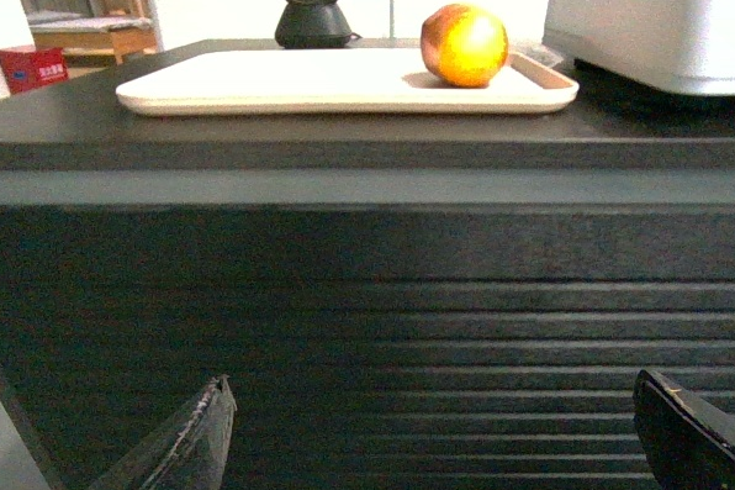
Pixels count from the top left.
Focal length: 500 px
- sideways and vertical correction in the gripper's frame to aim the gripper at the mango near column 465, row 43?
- 4.9 cm right, then 3.5 cm up
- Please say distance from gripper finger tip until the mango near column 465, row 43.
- 32.2 cm
